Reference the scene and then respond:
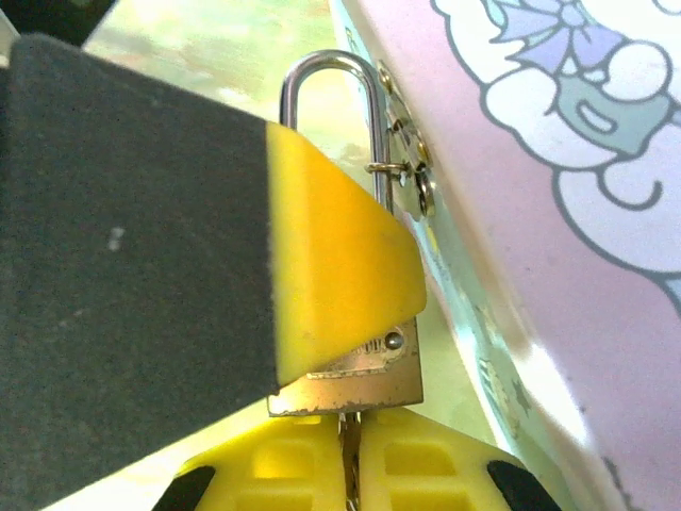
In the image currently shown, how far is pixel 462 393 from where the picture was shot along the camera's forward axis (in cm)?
11.5

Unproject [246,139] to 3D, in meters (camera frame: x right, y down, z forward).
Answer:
(-0.013, -0.015, 0.054)

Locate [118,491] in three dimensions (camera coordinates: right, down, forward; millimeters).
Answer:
(-66, 69, 121)

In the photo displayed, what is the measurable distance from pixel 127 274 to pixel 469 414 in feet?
0.319

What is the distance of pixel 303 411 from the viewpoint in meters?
0.073

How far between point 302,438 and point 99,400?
0.038m

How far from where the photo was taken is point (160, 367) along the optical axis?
45 mm

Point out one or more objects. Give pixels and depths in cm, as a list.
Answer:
- key [348, 434]: 7.5 cm
- shackle [330, 66]: 9.6 cm

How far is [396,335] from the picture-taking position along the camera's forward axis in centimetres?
7.7

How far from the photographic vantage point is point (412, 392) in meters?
0.076

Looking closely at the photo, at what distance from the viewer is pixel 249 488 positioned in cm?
5.9

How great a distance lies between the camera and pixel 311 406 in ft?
0.239

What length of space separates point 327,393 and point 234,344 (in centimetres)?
3.1

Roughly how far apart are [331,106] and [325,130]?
0.43 inches

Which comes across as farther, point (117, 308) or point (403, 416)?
point (403, 416)

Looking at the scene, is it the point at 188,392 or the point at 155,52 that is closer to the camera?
the point at 188,392

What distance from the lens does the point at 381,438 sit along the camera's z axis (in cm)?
7.2

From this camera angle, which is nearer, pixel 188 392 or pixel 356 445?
pixel 188 392
